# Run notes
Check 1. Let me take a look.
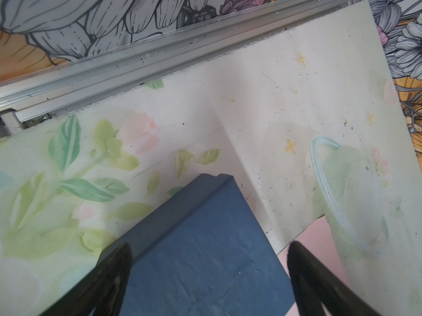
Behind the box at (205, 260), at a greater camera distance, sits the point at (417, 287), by 26.1cm.
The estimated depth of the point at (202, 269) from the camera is 13.8cm.
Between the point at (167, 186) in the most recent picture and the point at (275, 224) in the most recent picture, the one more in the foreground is the point at (167, 186) in the most recent picture.
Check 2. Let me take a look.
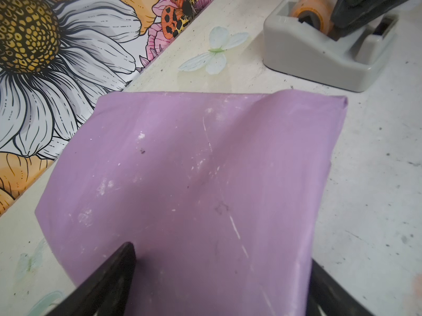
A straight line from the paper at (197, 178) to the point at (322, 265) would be 11.0cm long.
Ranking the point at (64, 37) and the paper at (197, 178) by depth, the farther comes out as the point at (64, 37).
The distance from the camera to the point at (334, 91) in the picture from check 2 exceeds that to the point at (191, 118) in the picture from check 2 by 5.8cm.
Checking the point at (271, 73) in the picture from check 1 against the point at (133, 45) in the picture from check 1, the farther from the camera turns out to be the point at (271, 73) in the picture from check 1.
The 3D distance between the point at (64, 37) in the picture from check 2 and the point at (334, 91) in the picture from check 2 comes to 37.9cm.
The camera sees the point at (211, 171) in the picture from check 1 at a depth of 22.3cm.
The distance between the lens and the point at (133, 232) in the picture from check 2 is 10.3cm.
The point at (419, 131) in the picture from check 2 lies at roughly 14.1cm from the camera.
